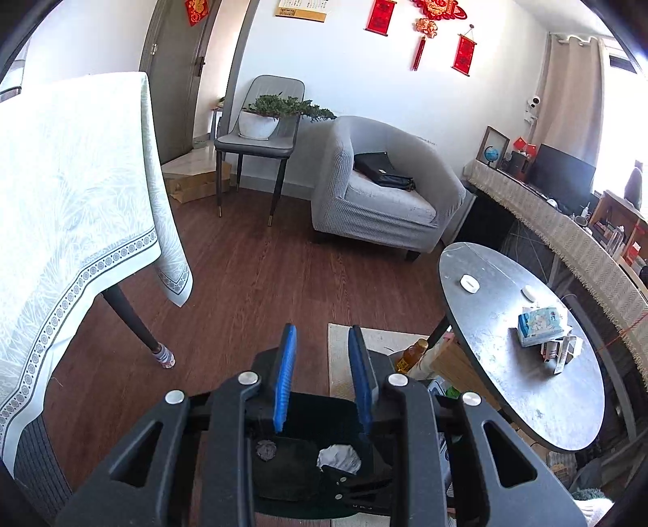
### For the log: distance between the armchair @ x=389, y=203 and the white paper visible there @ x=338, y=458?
A string stretched from the armchair @ x=389, y=203 to the white paper visible there @ x=338, y=458 would measure 103.4 centimetres.

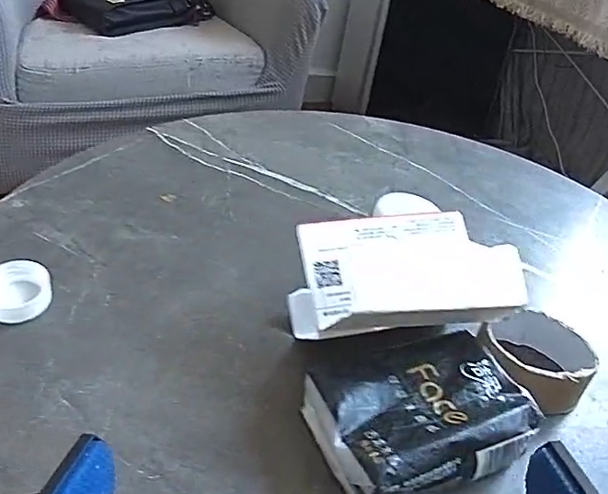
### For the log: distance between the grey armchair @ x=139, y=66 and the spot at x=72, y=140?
A string stretched from the grey armchair @ x=139, y=66 to the spot at x=72, y=140 would measure 18.5 centimetres.

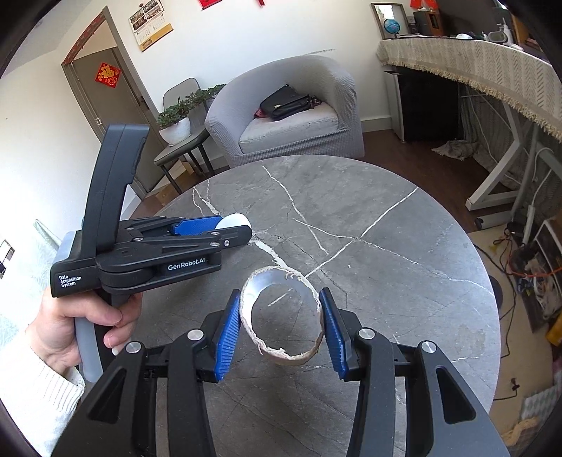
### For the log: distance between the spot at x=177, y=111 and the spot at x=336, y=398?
A string stretched from the spot at x=177, y=111 to the spot at x=336, y=398 would measure 140.2 centimetres.

